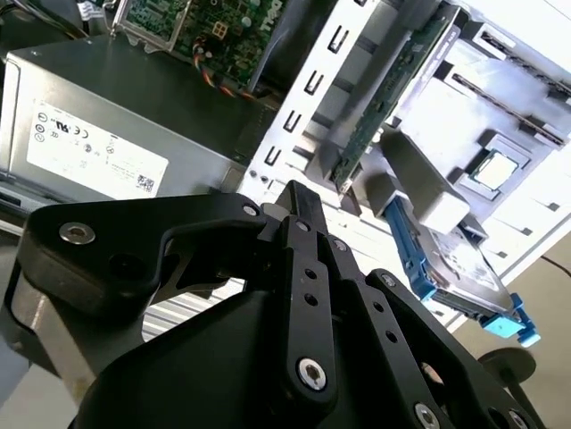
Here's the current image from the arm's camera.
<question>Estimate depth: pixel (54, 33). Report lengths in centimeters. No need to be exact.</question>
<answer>31</answer>
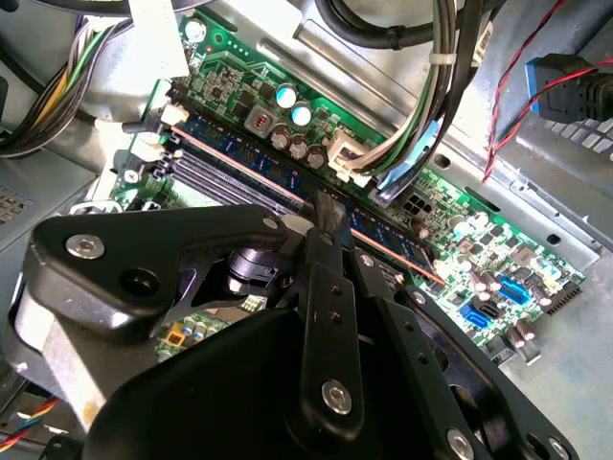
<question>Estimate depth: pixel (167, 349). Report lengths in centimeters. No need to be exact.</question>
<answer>24</answer>
